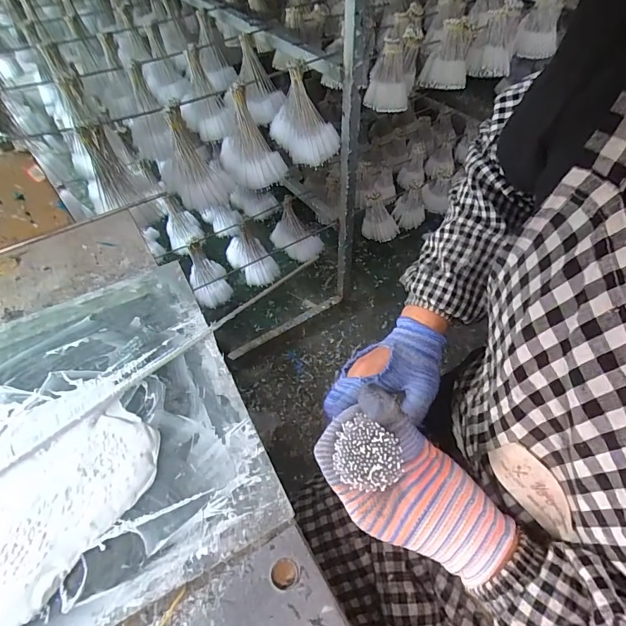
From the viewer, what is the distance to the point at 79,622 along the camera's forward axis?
0.28 metres

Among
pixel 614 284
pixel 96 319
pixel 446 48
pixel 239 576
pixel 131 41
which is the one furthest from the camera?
pixel 131 41

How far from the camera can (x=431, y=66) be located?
897 millimetres

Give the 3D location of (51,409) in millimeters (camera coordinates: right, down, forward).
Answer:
(-254, 94, 385)

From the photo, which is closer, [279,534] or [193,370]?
[279,534]

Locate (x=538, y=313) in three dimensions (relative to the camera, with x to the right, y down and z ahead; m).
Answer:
(0.119, 0.000, 0.211)

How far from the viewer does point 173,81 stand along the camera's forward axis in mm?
1075

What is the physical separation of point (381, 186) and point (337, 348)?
53.7 centimetres

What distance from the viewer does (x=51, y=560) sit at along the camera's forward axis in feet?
1.00

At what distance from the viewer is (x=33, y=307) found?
479 mm

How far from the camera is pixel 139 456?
1.165 ft

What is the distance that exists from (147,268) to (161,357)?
5.87 inches

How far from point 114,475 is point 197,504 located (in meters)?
0.08

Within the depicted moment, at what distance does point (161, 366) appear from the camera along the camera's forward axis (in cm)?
41.5

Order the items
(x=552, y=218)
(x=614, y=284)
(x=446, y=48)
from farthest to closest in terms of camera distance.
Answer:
1. (x=446, y=48)
2. (x=552, y=218)
3. (x=614, y=284)

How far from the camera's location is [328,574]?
396 millimetres

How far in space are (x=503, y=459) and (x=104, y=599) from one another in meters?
0.30

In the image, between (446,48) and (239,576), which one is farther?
(446,48)

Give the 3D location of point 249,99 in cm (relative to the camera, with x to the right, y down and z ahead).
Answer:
(-15.9, -53.9, 100.1)

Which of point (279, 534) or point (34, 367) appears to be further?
point (34, 367)

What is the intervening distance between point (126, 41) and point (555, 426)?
1417mm

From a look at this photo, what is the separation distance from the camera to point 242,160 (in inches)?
33.82

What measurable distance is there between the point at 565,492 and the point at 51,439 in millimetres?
409
